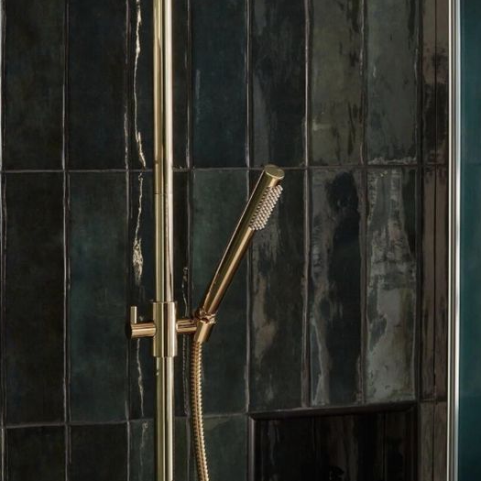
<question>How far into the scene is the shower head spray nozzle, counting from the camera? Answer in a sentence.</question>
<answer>That's 1.84 meters.</answer>
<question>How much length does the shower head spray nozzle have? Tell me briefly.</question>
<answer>About 0.20 meters, I think.</answer>
